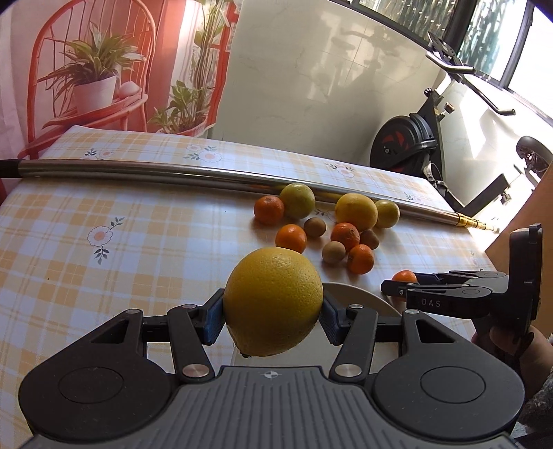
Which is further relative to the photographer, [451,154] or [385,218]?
[451,154]

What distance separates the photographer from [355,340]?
0.075 metres

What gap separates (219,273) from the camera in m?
0.259

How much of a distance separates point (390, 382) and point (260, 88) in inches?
56.31

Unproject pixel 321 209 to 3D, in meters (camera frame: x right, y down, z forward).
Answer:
(0.075, -0.037, 0.382)

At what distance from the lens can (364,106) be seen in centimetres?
137.4

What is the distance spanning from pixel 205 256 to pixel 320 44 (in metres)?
1.353

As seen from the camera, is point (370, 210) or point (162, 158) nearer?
point (370, 210)

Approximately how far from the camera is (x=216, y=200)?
336mm

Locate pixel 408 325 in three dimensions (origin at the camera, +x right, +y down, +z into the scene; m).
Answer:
(0.049, 0.033, 0.079)

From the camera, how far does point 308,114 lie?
1381 mm

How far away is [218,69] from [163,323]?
1151 millimetres

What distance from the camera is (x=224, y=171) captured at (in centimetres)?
33.8

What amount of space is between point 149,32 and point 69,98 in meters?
0.302

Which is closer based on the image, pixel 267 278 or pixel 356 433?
pixel 356 433

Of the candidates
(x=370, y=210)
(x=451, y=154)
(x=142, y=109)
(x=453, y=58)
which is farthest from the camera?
(x=451, y=154)

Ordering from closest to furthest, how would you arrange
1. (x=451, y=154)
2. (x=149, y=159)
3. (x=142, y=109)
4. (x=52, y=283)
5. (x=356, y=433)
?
(x=356, y=433), (x=52, y=283), (x=149, y=159), (x=142, y=109), (x=451, y=154)

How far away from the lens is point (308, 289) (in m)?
0.116

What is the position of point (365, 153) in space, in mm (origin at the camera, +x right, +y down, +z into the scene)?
(640, -543, 1608)

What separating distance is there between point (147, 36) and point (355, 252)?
30.42 inches

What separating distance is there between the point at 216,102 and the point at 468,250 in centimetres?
116.8

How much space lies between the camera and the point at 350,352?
69mm

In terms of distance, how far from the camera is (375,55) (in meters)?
1.138
